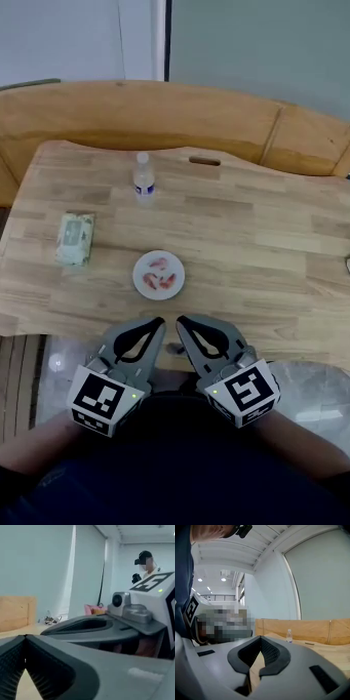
From the lens, the spot at pixel column 42, row 576 is about 1.34m away.
From the lens, the spot at pixel column 34, row 616 is about 1.07m away.
From the lens, the spot at pixel column 34, row 622 is about 1.10m away.
From the lens, the spot at pixel column 70, row 586 is about 1.99m away.
From the lens, the spot at pixel column 127, row 552 is about 3.99m away.
From the lens, the spot at pixel column 43, row 567 is about 1.32m away.
In the real scene, the spot at pixel column 70, row 586 and the spot at pixel column 43, row 567 are separated by 0.73m, point to point.
The distance between the lens and the spot at pixel column 70, row 555 is 1.81m.
